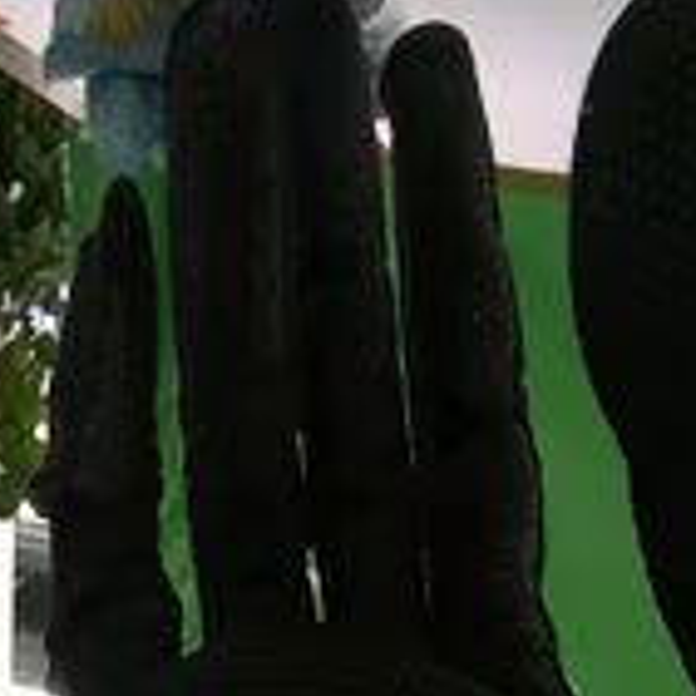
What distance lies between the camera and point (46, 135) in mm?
2566

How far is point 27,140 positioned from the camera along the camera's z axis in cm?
249.6

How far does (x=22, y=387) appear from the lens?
2.664 meters

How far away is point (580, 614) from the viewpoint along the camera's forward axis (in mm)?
1128

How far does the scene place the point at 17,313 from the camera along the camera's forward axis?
8.563 ft

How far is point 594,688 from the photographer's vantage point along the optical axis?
1.129 metres
